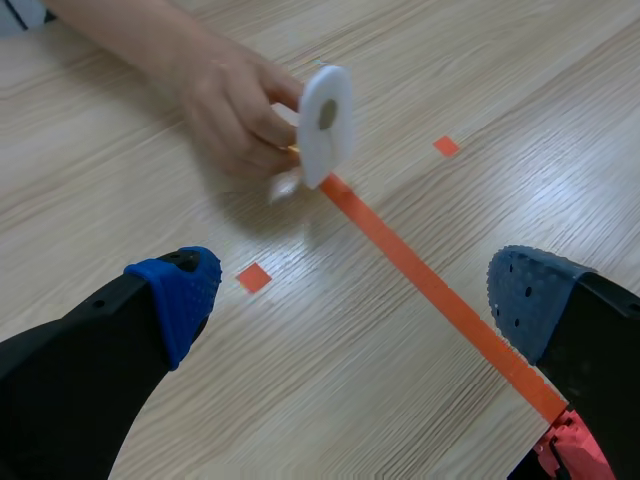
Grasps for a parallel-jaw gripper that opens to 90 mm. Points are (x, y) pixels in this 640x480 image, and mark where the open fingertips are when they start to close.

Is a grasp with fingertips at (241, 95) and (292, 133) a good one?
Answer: No

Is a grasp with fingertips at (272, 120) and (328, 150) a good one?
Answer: Yes

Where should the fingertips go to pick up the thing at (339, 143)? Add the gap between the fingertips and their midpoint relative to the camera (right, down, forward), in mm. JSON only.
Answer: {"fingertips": [[287, 143], [356, 87]], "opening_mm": 72, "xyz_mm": [0, -92, 269]}

